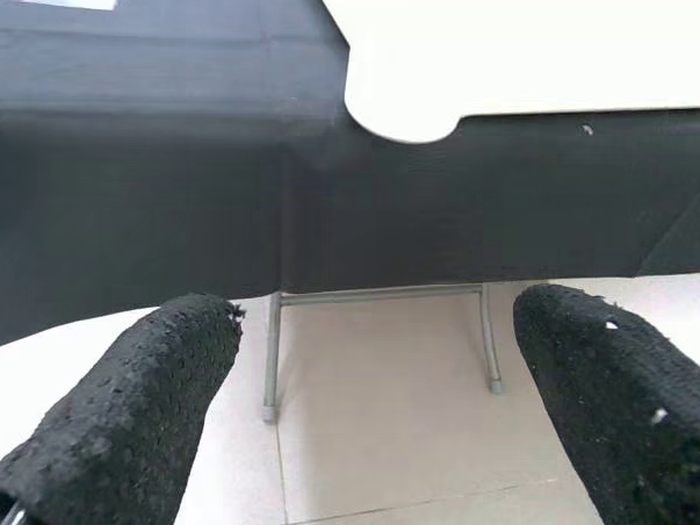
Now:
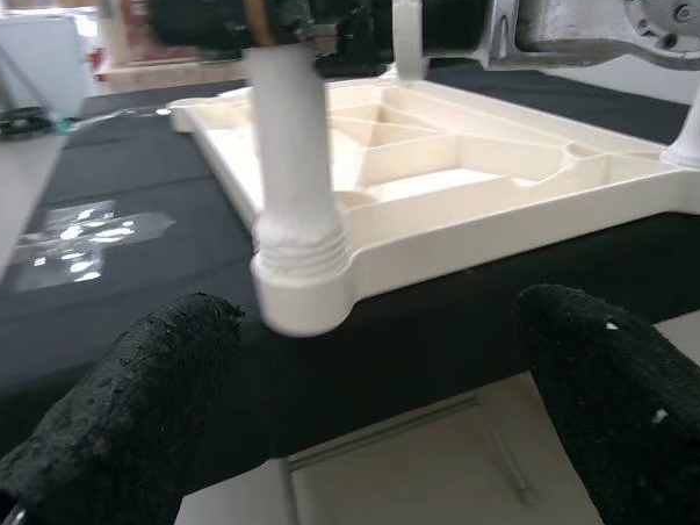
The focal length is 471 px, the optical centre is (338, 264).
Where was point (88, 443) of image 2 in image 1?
on the gripper
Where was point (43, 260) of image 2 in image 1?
out of view
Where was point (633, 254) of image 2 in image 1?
out of view
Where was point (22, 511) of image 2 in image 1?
on the gripper
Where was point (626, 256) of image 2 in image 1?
out of view
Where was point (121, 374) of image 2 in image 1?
on the gripper
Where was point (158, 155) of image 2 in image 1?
out of view
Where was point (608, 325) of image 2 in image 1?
on the gripper
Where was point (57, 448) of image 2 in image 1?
on the gripper
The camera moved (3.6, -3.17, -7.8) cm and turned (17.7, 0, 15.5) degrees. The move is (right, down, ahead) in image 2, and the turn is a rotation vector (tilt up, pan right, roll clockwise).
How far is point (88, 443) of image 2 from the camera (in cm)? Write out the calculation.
Match in image 1: it moves with the camera, so can't triangulate
Depth by eye: about 5.5 cm
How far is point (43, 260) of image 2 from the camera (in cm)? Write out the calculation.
Match in image 1: out of view, so can't triangulate
Depth by eye: about 36.8 cm
